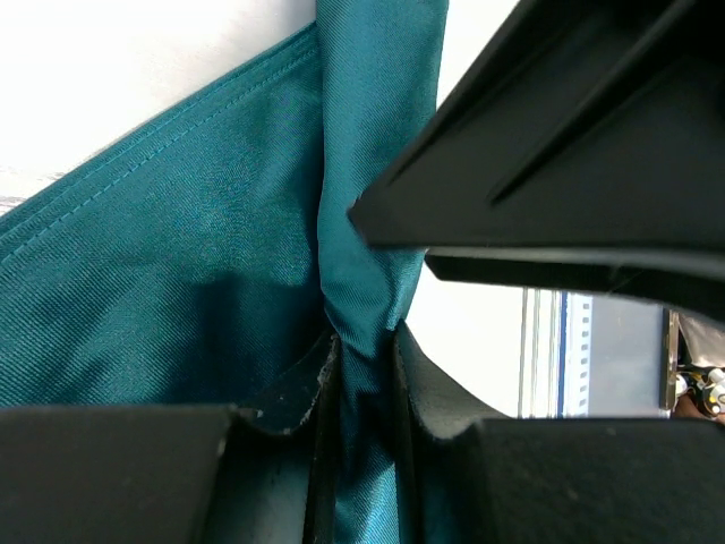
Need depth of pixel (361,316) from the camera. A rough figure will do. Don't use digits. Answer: thirteen centimetres
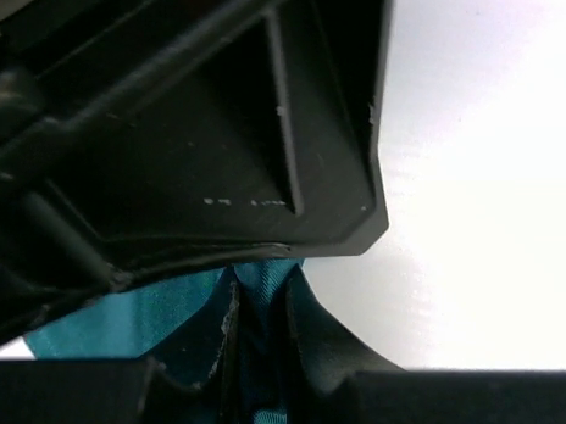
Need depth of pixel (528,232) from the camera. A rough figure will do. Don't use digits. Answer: fourteen centimetres
